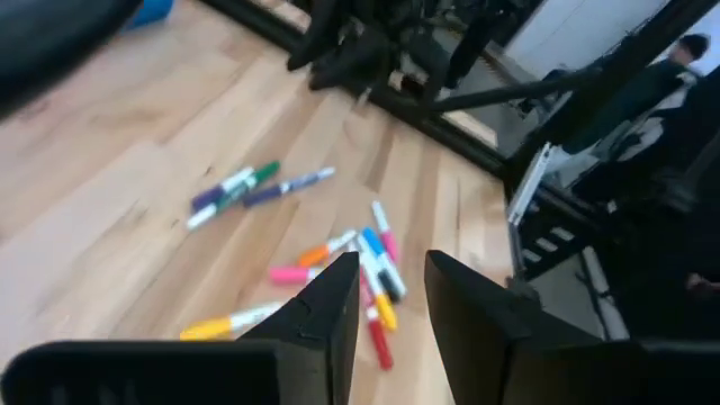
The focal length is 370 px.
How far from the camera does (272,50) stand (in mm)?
607

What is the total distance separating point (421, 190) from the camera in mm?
552

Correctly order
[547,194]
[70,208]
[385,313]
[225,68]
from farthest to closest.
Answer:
[547,194]
[225,68]
[385,313]
[70,208]

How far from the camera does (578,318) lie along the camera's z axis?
207.0cm

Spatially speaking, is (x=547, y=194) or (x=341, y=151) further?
(x=547, y=194)

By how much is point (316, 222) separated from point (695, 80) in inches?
98.09

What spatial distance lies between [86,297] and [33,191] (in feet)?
0.34

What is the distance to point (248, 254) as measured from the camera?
0.35 m

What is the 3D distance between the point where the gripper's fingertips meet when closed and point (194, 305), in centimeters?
24.6

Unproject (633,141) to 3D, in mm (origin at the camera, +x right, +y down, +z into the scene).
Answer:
(1714, -409, 2275)

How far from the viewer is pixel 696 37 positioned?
101.77 inches

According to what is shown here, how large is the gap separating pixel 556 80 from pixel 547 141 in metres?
0.11

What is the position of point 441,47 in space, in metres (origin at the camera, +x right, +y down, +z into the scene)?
(0.069, -0.137, 0.315)

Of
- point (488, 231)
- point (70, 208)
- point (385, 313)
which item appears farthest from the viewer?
point (488, 231)

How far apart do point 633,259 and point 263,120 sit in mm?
2610

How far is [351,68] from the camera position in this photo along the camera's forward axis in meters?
0.33

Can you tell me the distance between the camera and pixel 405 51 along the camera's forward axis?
1.051ft

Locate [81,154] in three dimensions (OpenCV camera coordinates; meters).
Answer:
(-0.258, -0.047, 0.331)

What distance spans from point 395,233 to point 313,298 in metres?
0.40

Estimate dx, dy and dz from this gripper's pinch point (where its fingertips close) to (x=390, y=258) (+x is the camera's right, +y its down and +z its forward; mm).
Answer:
(23, 42, 319)

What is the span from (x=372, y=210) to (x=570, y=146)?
2.17 metres

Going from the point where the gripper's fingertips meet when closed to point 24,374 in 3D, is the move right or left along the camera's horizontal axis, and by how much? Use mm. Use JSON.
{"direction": "left", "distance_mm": 43}

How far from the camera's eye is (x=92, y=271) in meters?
0.28

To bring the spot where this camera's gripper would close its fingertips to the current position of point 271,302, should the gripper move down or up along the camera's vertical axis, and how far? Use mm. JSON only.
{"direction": "down", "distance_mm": 68}

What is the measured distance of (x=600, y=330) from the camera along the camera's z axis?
6.874ft

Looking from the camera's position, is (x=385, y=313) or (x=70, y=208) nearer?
(x=70, y=208)
